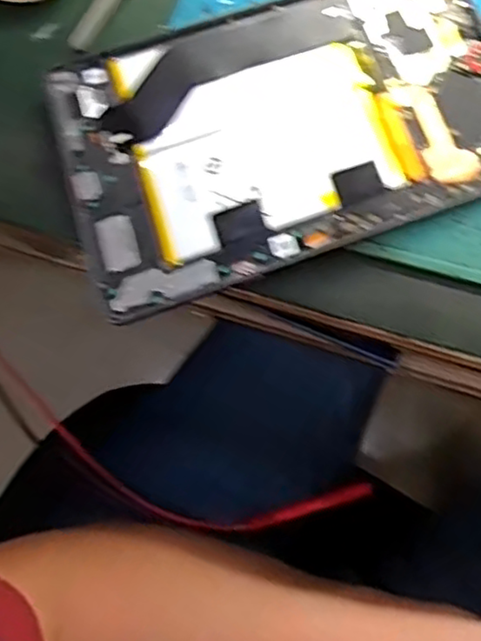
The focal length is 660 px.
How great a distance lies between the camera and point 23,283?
3.475 feet

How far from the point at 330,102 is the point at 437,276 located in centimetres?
9.3

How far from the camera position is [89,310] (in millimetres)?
1136

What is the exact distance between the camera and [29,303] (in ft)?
3.557

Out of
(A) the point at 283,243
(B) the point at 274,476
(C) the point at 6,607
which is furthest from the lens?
(B) the point at 274,476

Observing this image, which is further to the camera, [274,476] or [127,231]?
[274,476]

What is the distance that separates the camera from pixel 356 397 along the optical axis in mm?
511

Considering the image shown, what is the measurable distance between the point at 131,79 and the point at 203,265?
0.097m

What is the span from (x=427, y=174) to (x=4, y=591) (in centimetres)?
26.6

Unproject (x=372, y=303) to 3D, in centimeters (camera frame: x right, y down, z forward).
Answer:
(5.8, -0.8, 29.1)

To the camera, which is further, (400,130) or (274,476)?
(274,476)

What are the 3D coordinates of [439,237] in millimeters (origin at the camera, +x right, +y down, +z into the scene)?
(87, -36, 281)

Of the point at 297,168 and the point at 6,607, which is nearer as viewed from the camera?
the point at 297,168

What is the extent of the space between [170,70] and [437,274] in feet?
0.510

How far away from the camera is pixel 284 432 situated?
0.511m

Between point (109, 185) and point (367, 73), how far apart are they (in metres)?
0.130

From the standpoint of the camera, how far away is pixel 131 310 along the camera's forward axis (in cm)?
28.5

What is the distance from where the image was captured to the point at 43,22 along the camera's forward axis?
1.062 feet

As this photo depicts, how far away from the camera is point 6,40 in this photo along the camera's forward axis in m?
0.321

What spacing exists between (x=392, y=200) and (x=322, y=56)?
0.258ft

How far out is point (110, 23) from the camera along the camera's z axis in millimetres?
318

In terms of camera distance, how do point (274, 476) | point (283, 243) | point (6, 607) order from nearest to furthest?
point (283, 243), point (6, 607), point (274, 476)

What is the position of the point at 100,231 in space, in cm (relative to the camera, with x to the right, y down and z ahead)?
(-6.0, -4.0, 29.6)
